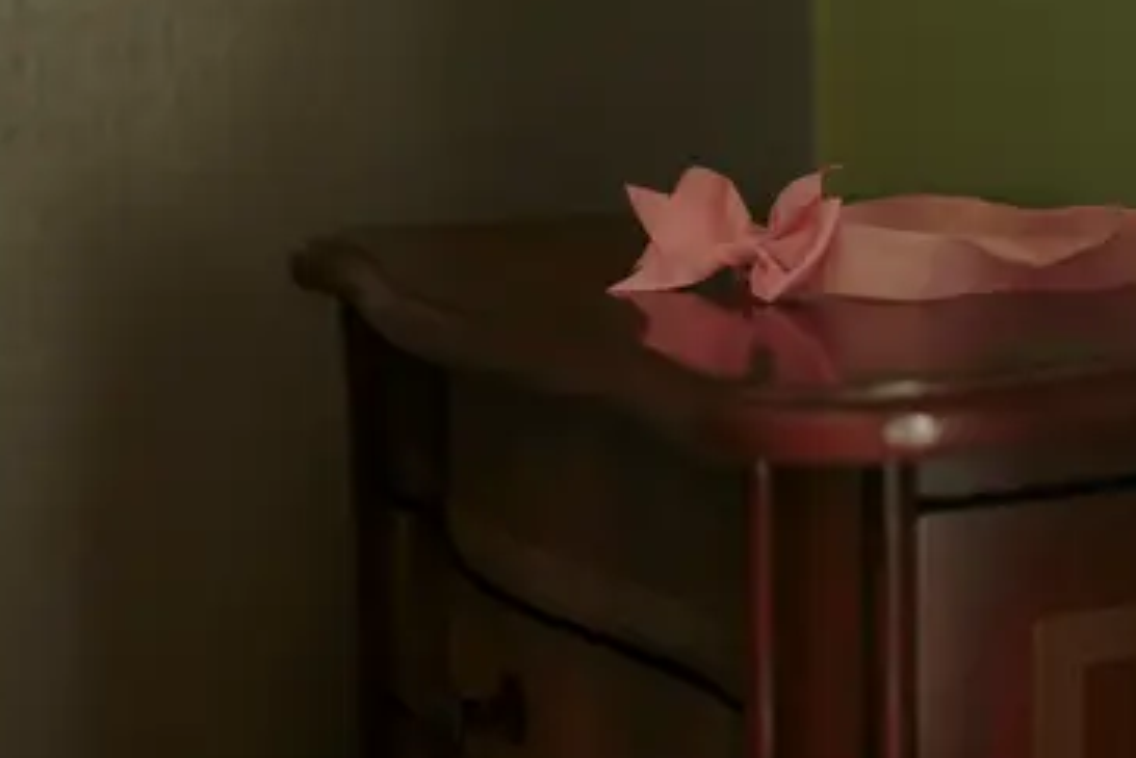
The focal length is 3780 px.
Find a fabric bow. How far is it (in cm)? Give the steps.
Location: (731, 235)
Opposite edges: (650, 241), (841, 219)
Size in pixels = sqrt((841 - 650)**2 + (241 - 219)**2) = 192 px
Real size ~ 7.0 cm
Depth = focal length * real size / size in pixels = 3780 * 7.0 / 192 = 137.8 cm
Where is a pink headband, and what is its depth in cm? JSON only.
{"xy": [881, 244], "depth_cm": 133.5}
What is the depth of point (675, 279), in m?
1.379
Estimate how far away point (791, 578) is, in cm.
117.8
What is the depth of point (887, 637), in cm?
117.2
